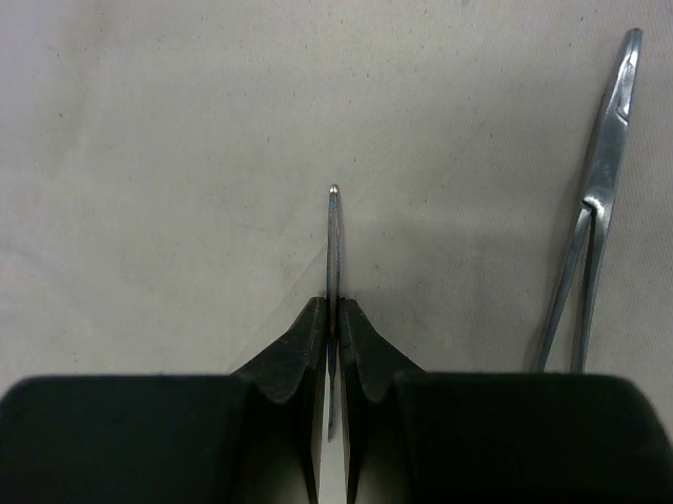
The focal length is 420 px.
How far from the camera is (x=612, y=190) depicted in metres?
0.112

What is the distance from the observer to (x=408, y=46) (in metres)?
0.118

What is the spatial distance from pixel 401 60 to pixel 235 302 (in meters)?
0.103

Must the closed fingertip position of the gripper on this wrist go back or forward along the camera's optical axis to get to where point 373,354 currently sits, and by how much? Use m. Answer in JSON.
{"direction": "back", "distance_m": 0.057}

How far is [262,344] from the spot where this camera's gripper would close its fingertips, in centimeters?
3.3

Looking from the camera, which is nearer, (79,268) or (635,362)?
(635,362)

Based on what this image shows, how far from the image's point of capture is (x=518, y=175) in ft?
0.389

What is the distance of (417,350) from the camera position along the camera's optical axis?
14.3 cm

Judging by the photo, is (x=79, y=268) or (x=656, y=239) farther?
(x=79, y=268)

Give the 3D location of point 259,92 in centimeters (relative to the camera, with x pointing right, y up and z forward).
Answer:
(-2.4, 5.1, 13.4)

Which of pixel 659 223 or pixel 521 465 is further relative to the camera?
pixel 659 223

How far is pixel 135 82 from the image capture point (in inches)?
5.77

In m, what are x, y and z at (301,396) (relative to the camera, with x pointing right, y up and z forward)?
(-0.005, -0.024, 0.067)

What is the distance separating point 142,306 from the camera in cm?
17.5

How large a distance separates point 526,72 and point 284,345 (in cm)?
9.6

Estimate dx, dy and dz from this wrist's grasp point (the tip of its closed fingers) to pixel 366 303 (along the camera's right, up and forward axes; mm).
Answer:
(14, 0, -6)

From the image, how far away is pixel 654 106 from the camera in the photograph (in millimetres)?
105

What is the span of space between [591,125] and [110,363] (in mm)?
209

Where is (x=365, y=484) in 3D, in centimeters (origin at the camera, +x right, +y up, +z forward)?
(0.5, -3.6, 6.4)

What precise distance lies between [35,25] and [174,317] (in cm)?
12.2

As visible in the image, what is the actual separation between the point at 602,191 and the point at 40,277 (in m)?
0.225

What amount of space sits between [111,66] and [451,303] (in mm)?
146

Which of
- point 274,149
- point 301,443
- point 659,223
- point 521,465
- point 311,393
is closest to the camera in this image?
point 521,465

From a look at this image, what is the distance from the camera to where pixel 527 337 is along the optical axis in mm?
130

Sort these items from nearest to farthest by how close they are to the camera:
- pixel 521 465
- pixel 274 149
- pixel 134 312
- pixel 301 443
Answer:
pixel 521 465
pixel 301 443
pixel 274 149
pixel 134 312

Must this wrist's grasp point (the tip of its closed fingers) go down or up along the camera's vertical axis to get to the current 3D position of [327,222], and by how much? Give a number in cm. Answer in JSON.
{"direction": "up", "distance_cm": 2.8}

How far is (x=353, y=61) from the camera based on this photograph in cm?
12.3
